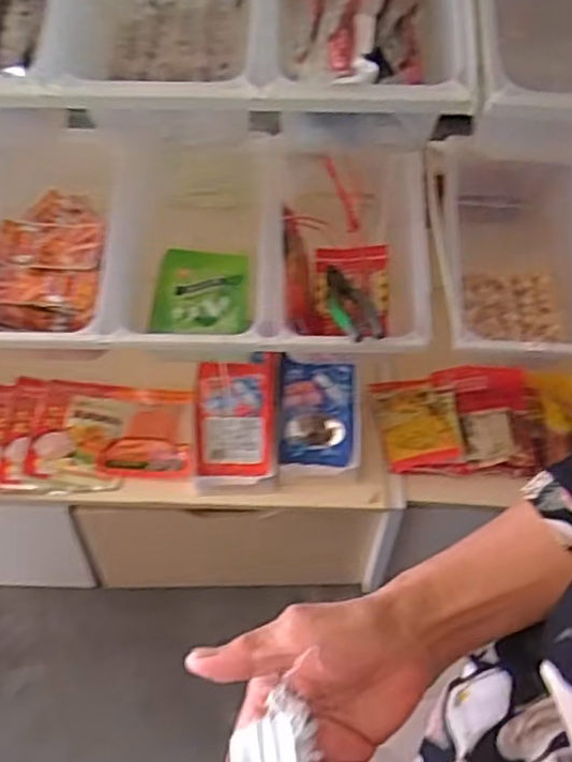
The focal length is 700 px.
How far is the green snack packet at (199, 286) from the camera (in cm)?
100.3
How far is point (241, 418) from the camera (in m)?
1.072
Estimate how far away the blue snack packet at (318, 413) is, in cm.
112.4
